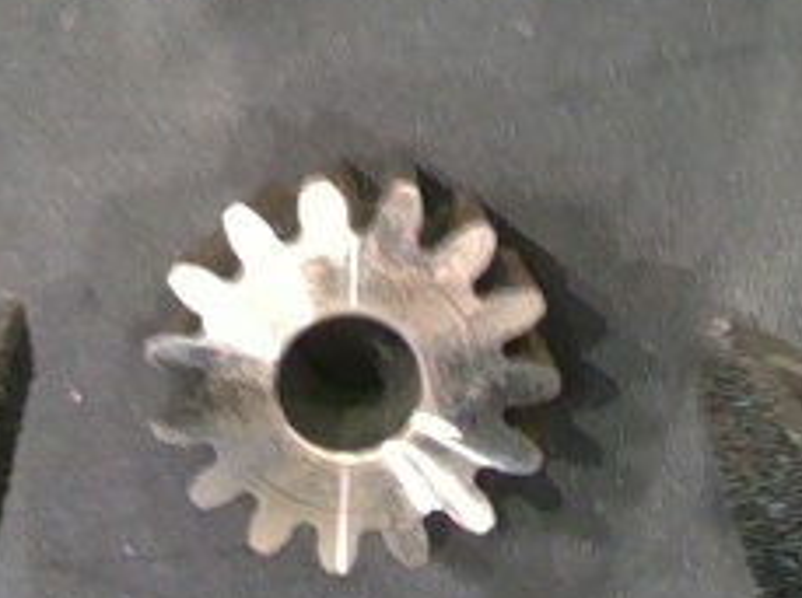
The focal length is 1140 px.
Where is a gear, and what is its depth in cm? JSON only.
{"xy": [313, 431], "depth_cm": 11.8}
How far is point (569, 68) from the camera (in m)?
0.127
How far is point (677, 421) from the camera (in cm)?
13.8
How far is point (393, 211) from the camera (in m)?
0.109
